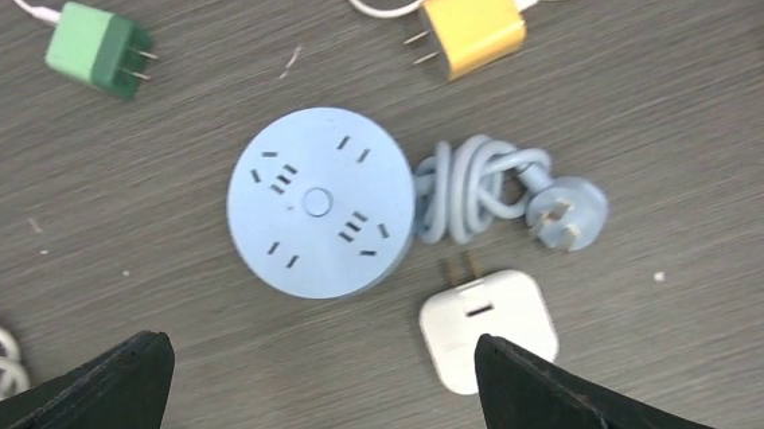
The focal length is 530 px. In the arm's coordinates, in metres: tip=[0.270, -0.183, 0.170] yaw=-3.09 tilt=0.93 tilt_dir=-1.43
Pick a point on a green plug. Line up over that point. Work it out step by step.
Green plug: pixel (98, 49)
Going straight down, the gripper lands at: (357, 325)
Error right in the picture ≈ -0.142 m
Error up in the picture ≈ 0.155 m
Picture right, in the arm's axes = (cos(yaw), sin(yaw)) = (cos(-3.09), sin(-3.09)) = (-0.999, -0.052)
Picture up, in the arm's axes = (-sin(yaw), cos(yaw)) = (0.052, -0.999)
Move = error right × picture right + error up × picture up = -0.142 × (-0.999, -0.052) + 0.155 × (0.052, -0.999) = (0.150, -0.147) m
Goal = tip + move = (0.270, -0.183) + (0.150, -0.147) = (0.420, -0.330) m
Length of the move = √(0.150² + (-0.147)²) = 0.210 m
Already lined up (within 0.02 m)? 0.210 ≥ 0.02, so no
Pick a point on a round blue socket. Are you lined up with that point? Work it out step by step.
Round blue socket: pixel (320, 205)
Going straight down, the gripper lands at: (357, 325)
Error right in the picture ≈ -0.017 m
Error up in the picture ≈ 0.063 m
Picture right, in the arm's axes = (cos(yaw), sin(yaw)) = (cos(-3.09), sin(-3.09)) = (-0.999, -0.052)
Picture up, in the arm's axes = (-sin(yaw), cos(yaw)) = (0.052, -0.999)
Move = error right × picture right + error up × picture up = -0.017 × (-0.999, -0.052) + 0.063 × (0.052, -0.999) = (0.020, -0.062) m
Goal = tip + move = (0.270, -0.183) + (0.020, -0.062) = (0.290, -0.245) m
Length of the move = √(0.020² + (-0.062)²) = 0.065 m
Lined up (within 0.02 m)? 0.065 ≥ 0.02, so no
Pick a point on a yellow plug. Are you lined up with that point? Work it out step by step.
Yellow plug: pixel (475, 23)
Going straight down, the gripper lands at: (357, 325)
Error right in the picture ≈ 0.064 m
Error up in the picture ≈ 0.156 m
Picture right, in the arm's axes = (cos(yaw), sin(yaw)) = (cos(-3.09), sin(-3.09)) = (-0.999, -0.052)
Picture up, in the arm's axes = (-sin(yaw), cos(yaw)) = (0.052, -0.999)
Move = error right × picture right + error up × picture up = 0.064 × (-0.999, -0.052) + 0.156 × (0.052, -0.999) = (-0.056, -0.159) m
Goal = tip + move = (0.270, -0.183) + (-0.056, -0.159) = (0.214, -0.342) m
Length of the move = √((-0.056)² + (-0.159)²) = 0.169 m
Lined up (within 0.02 m)? 0.169 ≥ 0.02, so no
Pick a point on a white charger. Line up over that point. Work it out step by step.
White charger: pixel (502, 304)
Going straight down, the gripper lands at: (357, 325)
Error right in the picture ≈ 0.079 m
Error up in the picture ≈ 0.011 m
Picture right, in the arm's axes = (cos(yaw), sin(yaw)) = (cos(-3.09), sin(-3.09)) = (-0.999, -0.052)
Picture up, in the arm's axes = (-sin(yaw), cos(yaw)) = (0.052, -0.999)
Move = error right × picture right + error up × picture up = 0.079 × (-0.999, -0.052) + 0.011 × (0.052, -0.999) = (-0.078, -0.015) m
Goal = tip + move = (0.270, -0.183) + (-0.078, -0.015) = (0.192, -0.198) m
Length of the move = √((-0.078)² + (-0.015)²) = 0.079 m
Already lined up (within 0.02 m)? 0.079 ≥ 0.02, so no
